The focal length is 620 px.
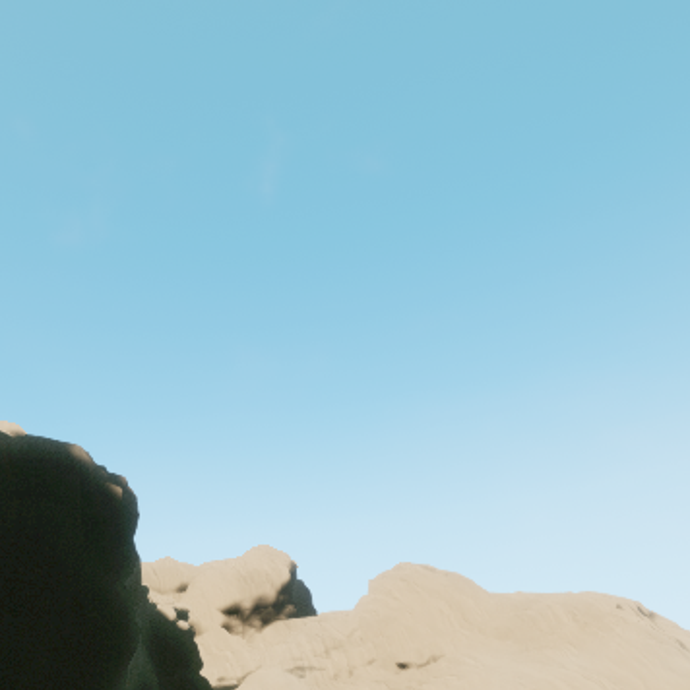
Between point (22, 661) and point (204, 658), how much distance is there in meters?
63.1

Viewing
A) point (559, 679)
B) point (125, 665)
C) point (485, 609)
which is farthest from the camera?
point (485, 609)

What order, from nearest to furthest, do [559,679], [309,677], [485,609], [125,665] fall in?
1. [125,665]
2. [559,679]
3. [309,677]
4. [485,609]

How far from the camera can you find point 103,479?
75.8 feet

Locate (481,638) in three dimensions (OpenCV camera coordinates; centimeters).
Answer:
(1306, 3010, 6735)

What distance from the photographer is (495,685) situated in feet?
193

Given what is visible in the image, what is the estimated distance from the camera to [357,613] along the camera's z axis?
7514cm

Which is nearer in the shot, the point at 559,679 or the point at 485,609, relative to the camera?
the point at 559,679

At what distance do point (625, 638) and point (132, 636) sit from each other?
56.6 meters

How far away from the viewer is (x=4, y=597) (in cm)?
1614

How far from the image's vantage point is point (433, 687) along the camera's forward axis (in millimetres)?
60776

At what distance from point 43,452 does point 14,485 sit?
2.25 meters

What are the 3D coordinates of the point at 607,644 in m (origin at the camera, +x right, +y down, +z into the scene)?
(22.63, 26.99, 61.33)

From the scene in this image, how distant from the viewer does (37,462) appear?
2071 cm

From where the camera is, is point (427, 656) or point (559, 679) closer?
point (559, 679)

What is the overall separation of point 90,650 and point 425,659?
56956 millimetres

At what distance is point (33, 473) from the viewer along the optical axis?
20.2 m

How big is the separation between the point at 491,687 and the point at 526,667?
382cm

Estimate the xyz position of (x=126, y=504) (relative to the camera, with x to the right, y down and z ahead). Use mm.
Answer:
(-8925, 6489, 23877)

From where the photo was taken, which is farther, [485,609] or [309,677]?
[485,609]

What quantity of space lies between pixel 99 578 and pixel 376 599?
62556 mm

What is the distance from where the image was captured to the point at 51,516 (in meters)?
18.8

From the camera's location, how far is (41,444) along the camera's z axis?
2190 centimetres
